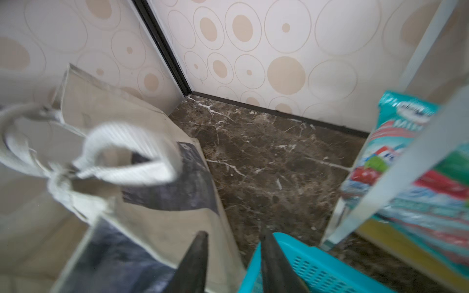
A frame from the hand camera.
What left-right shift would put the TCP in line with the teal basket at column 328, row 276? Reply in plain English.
The arm's lateral step to align the jaws with the teal basket at column 328, row 276 is 0.122 m right.
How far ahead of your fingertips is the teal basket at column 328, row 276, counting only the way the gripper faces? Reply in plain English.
Depth-wise, along the approach, the teal basket at column 328, row 276 lies in front of the fingers by 0.053 m.
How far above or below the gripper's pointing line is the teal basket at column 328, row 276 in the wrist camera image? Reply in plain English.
Looking through the wrist camera, the vertical separation between the gripper's forward line and the teal basket at column 328, row 276 is 0.147 m down.
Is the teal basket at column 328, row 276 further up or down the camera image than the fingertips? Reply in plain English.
In the camera image, the teal basket at column 328, row 276 appears further down.
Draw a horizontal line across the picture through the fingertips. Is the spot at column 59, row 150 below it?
No.
